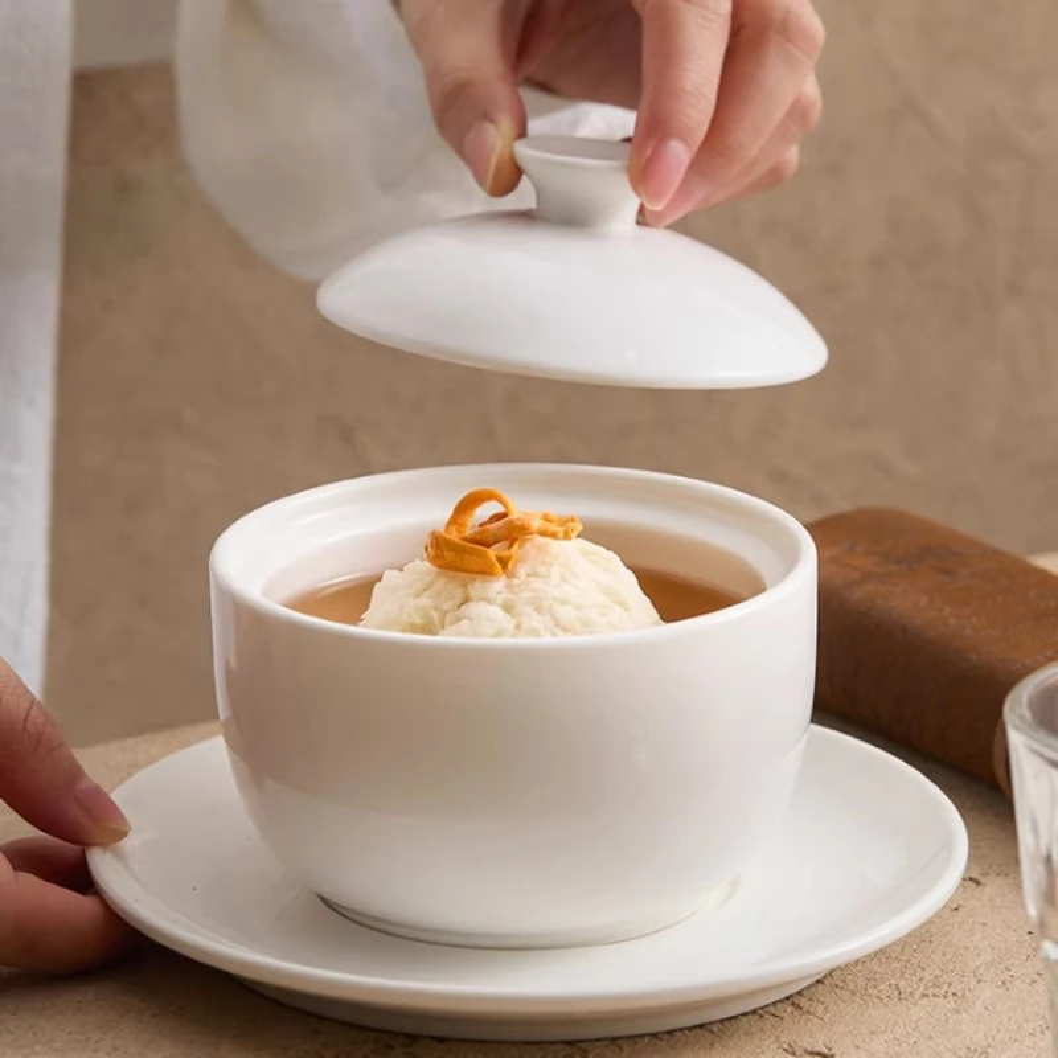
The actual distance between the white ceramic lid located at <575, 291> and the dried orange garnish located at <491, 534> is close to 4.9 cm.
Edge to edge, the soup pot with dish spans 10.4 cm.
Looking at the saucer rim located at <517, 1001> and the dried orange garnish, the one that is larger in reality is the saucer rim.
Lengthwise, the white ceramic lid comes in at around 9.2 cm.
A string stretched from the saucer rim located at <517, 1001> to the soup pot with dish located at <517, 697> would measure 5.1 cm.
